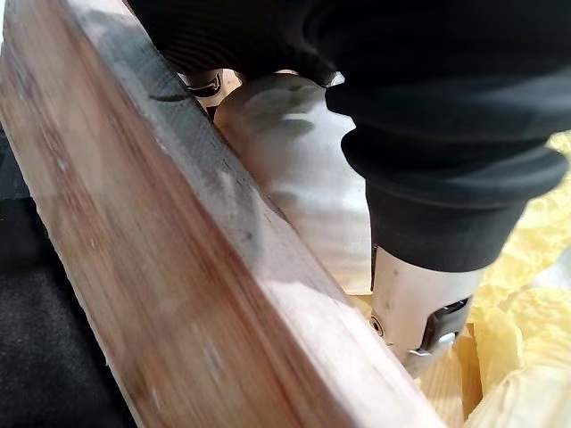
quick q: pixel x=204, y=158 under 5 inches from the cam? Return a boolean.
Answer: true
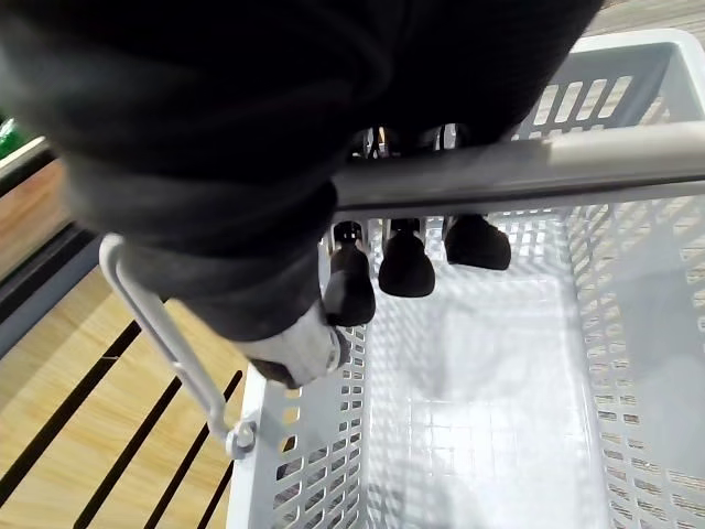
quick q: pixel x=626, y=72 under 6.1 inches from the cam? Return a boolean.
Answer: false
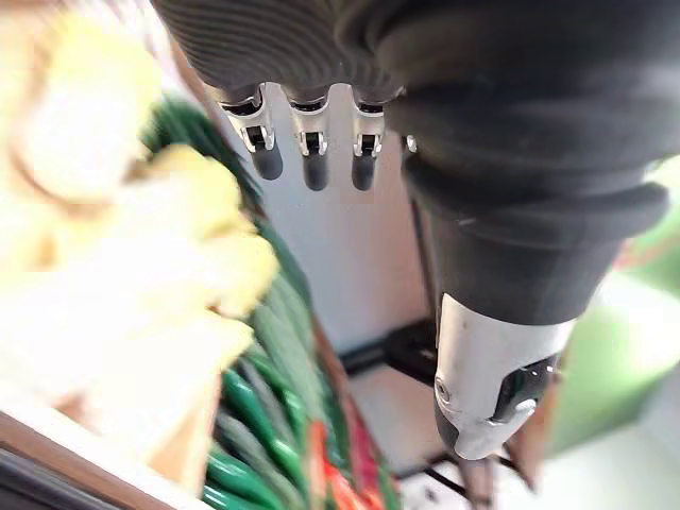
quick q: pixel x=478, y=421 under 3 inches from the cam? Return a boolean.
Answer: false
